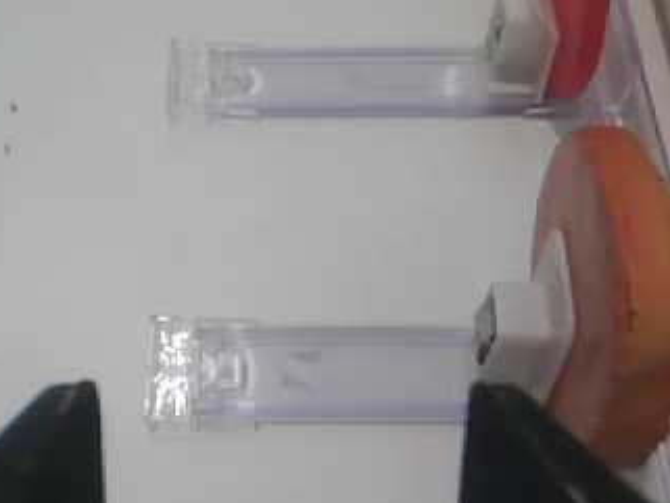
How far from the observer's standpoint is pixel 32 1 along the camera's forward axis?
0.428 metres

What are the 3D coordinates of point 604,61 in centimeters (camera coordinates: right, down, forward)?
(10.9, -7.7, 41.7)

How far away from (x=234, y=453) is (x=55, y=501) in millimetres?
234

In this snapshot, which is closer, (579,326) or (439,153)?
(579,326)

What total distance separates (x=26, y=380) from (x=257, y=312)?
0.265 feet

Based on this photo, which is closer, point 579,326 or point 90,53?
point 579,326

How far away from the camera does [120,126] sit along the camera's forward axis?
1.293 feet

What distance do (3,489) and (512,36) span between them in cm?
32.0

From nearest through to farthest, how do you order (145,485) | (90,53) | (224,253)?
1. (145,485)
2. (224,253)
3. (90,53)

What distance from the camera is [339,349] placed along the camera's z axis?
1.145 ft

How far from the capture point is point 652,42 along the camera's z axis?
42.4 cm

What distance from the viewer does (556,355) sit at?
302 mm

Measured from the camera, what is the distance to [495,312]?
12.25 inches

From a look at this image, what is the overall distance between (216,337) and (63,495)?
9.78 inches

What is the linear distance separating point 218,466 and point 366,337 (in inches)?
2.60

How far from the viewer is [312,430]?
33.4 centimetres

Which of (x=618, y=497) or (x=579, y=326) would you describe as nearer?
(x=618, y=497)

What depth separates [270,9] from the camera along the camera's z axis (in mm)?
429

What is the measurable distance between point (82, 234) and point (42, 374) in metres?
0.055

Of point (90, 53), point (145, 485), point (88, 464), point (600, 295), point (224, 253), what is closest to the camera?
point (88, 464)

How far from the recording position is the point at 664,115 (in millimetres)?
405

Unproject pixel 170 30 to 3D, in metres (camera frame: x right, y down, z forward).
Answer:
(-0.069, -0.093, 0.421)

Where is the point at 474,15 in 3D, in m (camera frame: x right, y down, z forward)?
(0.059, -0.099, 0.429)
